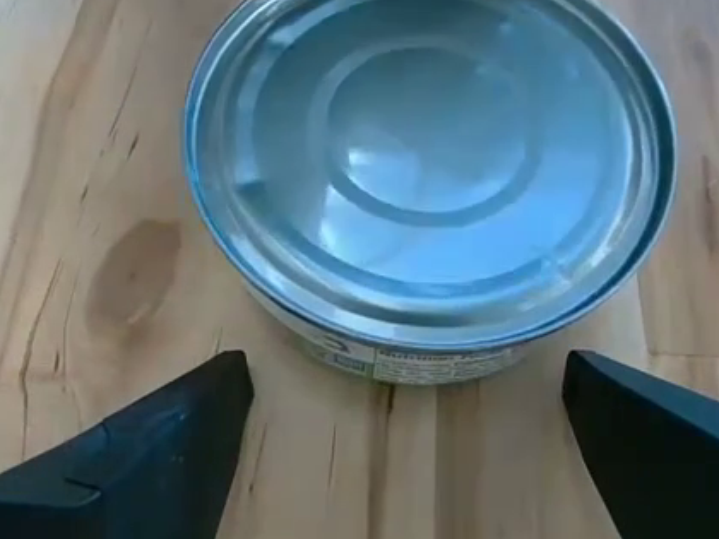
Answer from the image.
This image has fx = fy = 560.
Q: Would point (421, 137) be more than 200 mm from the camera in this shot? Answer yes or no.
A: No.
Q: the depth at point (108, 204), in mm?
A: Roughly 128 mm.
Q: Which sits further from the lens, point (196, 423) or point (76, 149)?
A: Probably point (76, 149).
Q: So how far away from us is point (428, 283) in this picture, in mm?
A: Depth: 86 mm.
